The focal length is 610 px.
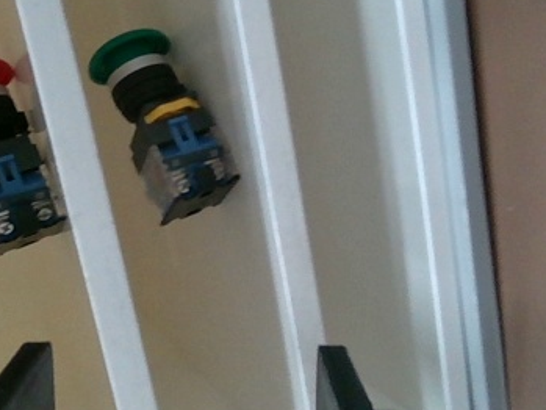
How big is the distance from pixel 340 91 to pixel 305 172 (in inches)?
1.92

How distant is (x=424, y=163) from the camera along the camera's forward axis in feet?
0.78

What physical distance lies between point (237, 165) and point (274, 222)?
0.04m

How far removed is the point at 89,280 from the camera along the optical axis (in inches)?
7.05

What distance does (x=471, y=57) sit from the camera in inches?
9.31

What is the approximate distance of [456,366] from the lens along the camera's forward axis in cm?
26.3

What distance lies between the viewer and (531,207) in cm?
23.3

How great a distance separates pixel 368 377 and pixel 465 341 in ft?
0.23

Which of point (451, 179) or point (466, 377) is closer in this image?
point (451, 179)

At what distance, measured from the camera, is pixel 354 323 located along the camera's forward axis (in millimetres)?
311

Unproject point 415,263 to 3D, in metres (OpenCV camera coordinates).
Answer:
(0.059, 0.024, 0.262)

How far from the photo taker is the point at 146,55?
0.832ft

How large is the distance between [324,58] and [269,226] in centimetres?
8.9

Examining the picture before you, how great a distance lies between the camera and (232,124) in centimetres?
23.1

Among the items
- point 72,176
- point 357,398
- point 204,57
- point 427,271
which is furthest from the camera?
point 427,271

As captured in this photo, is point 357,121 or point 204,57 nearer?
point 204,57

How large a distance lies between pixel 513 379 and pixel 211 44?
185 mm

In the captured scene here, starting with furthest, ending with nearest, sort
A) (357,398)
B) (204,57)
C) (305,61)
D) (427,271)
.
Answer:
(305,61), (427,271), (204,57), (357,398)

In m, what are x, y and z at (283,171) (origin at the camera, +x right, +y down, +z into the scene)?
(0.003, -0.012, 0.208)

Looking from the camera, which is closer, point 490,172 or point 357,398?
point 357,398

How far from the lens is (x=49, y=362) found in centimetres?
15.2

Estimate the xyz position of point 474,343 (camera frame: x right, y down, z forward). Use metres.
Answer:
(0.082, 0.056, 0.261)

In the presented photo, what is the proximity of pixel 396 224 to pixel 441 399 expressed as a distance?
0.08m
